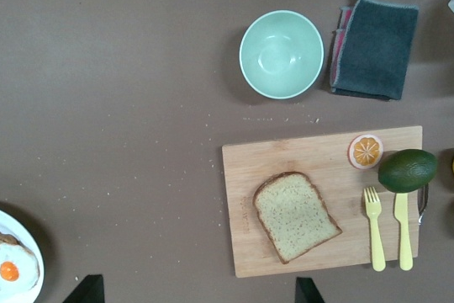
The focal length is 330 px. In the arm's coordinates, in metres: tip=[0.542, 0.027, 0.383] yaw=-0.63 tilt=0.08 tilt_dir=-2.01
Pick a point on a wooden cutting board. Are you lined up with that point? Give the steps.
Wooden cutting board: at (319, 156)
Spot straight below the gripper: (211, 158)
Error right in the image ≈ 0.177 m
Error up in the image ≈ 0.002 m
Image right, in the arm's axes = (cos(yaw), sin(yaw)) = (cos(-0.63), sin(-0.63)) = (0.808, -0.589)
Image up, in the arm's axes = (-sin(yaw), cos(yaw)) = (0.589, 0.808)
Move = error right × image right + error up × image up = 0.177 × (0.808, -0.589) + 0.002 × (0.589, 0.808) = (0.144, -0.103) m
Goal = tip + move = (0.542, 0.027) + (0.144, -0.103) = (0.686, -0.076) m
Length of the move = √(0.144² + (-0.103)²) = 0.177 m
Lined up (within 0.02 m)? 0.177 ≥ 0.02, so no
